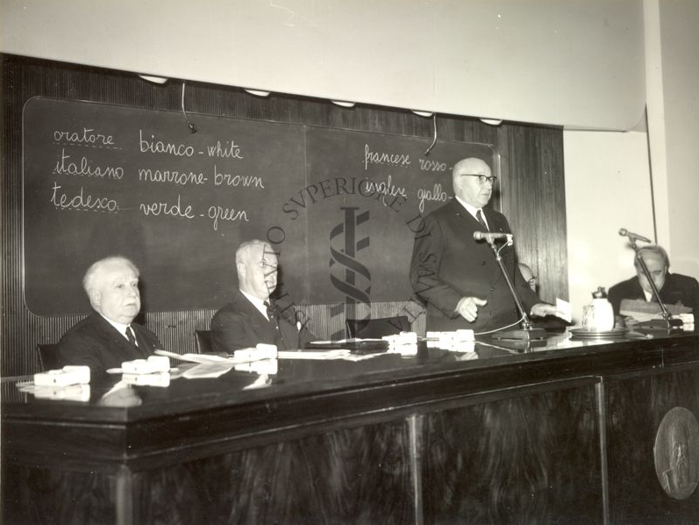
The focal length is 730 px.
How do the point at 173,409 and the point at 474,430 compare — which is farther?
the point at 474,430

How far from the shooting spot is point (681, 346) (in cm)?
294

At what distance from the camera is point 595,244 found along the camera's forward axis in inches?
226

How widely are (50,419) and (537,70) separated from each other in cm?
433

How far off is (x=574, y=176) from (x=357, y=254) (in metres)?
2.11

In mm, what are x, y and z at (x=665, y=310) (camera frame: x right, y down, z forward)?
(1431, 217, 3309)

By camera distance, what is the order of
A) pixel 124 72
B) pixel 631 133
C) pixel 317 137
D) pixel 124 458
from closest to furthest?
pixel 124 458
pixel 124 72
pixel 317 137
pixel 631 133

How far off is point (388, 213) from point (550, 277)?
1.55 m

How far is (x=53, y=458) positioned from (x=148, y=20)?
8.12 feet

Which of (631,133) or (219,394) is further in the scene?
(631,133)

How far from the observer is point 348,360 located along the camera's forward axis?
7.57 ft

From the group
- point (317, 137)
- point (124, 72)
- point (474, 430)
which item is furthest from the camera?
point (317, 137)

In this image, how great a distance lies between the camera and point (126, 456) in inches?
59.1

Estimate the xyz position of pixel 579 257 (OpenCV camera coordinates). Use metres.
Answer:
(1.79, -0.04, 5.70)

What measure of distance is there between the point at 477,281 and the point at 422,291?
16.6 inches

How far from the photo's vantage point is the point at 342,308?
4547mm

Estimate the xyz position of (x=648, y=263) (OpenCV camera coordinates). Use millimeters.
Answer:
(1821, 8, 4446)

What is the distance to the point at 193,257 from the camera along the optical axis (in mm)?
3941

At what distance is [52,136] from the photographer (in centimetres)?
350

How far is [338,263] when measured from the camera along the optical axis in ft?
14.8

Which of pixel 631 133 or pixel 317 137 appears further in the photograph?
pixel 631 133

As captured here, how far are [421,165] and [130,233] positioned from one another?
2.05 m

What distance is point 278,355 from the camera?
8.33 ft
